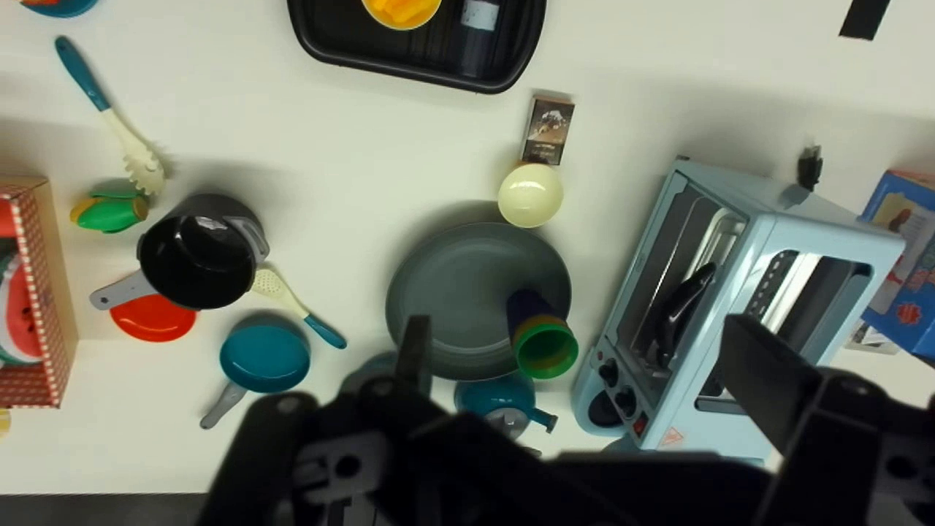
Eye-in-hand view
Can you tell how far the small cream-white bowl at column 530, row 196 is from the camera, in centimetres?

65.7 cm.

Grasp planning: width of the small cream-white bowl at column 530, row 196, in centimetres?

8.2 cm.

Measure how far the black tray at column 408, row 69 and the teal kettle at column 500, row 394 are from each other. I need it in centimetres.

45.1 cm.

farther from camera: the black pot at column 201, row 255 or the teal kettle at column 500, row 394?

The teal kettle.

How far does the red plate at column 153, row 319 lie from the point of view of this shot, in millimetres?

675 mm.

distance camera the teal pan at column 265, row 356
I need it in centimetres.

72.3 cm.

